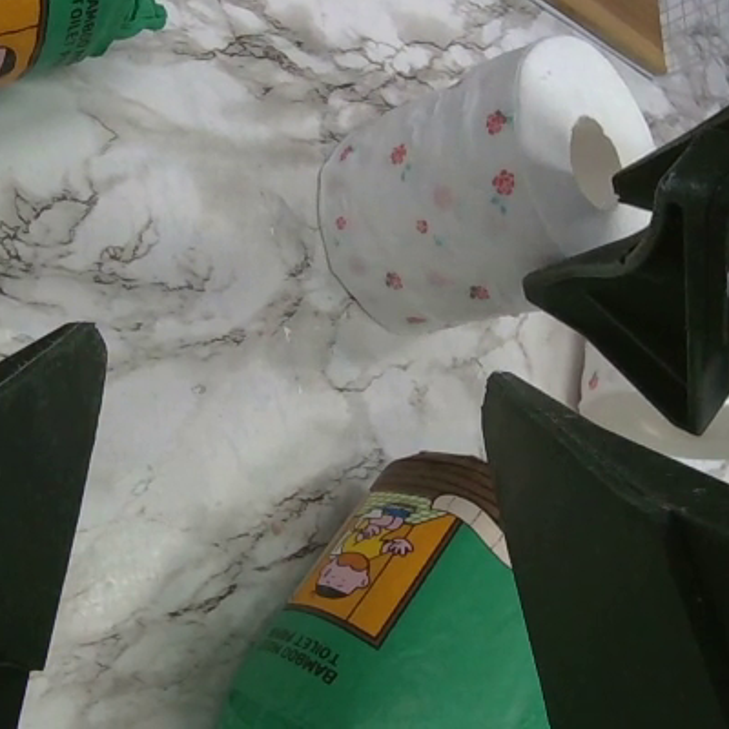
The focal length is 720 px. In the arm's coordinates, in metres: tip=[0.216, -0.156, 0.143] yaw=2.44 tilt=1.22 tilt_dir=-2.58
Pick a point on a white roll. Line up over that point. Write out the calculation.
White roll: at (482, 183)
Where the gripper would land: (61, 424)
Gap right in the image ~ 0.115 m
Gap up in the image ~ 0.087 m
Image right, in the arm's axes = (cos(yaw), sin(yaw)) = (cos(2.44), sin(2.44)) = (-0.764, 0.645)
Image up, in the arm's axes = (-sin(yaw), cos(yaw)) = (-0.645, -0.764)
Move = gap right * image right + gap up * image up = 0.115 * (-0.764, 0.645) + 0.087 * (-0.645, -0.764) = (-0.144, 0.008) m
Goal = tip + move = (0.216, -0.156) + (-0.144, 0.008) = (0.072, -0.148) m
Distance to move = sqrt((-0.144)**2 + 0.008**2) = 0.144 m
Lined up to begin with (within 0.02 m)? 0.144 >= 0.02, so no
